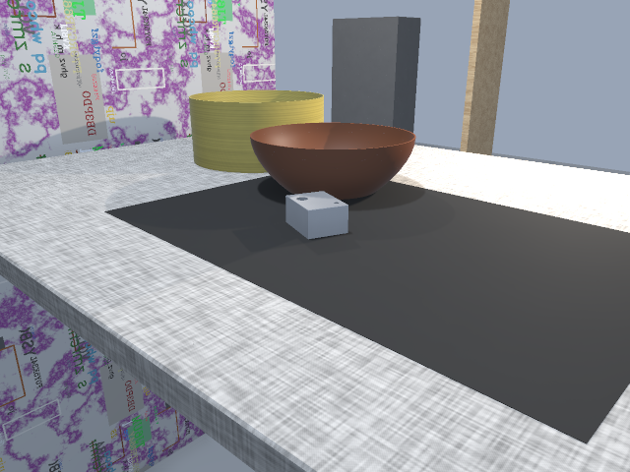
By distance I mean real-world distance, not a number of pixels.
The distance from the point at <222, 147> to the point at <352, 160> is 28.3cm.
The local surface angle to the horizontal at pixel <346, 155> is 81°.
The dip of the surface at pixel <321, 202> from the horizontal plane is 0°.
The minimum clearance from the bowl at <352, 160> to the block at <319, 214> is 3.7cm.
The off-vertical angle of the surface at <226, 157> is 0°.
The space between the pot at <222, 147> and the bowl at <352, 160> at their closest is 0.7cm.
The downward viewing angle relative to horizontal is 20°.
